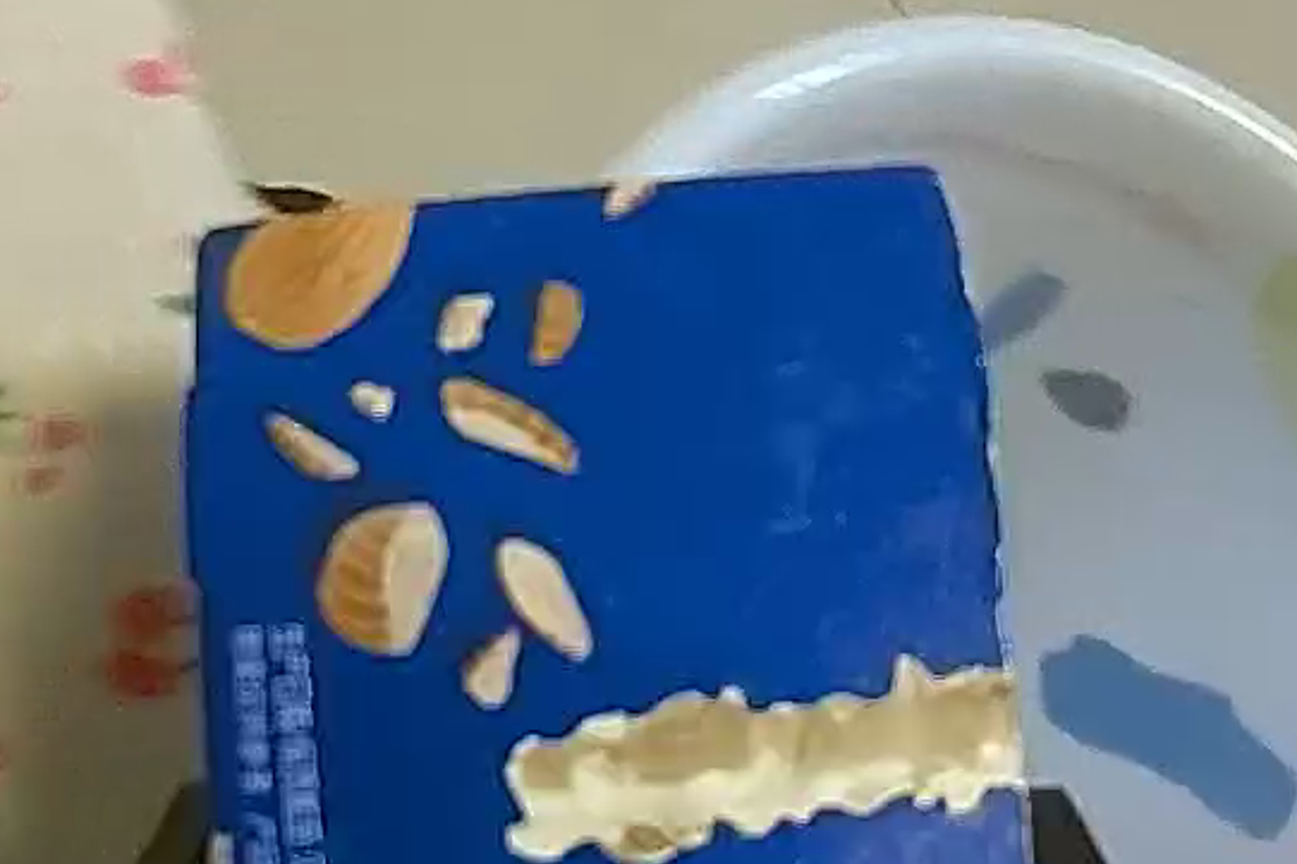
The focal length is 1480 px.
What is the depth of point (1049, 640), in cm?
34.8
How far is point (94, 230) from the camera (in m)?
0.16
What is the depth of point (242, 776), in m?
0.10
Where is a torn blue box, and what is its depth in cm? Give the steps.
Location: (589, 520)
Edge pixels: (215, 818), (1019, 763)
Span in the image = sqrt((1019 - 215)^2 + (818 - 763)^2) = 806 px
Real span: about 5.6 cm
Distance = focal length * real span / span in the image = 1480 * 5.6 / 806 = 10.3 cm
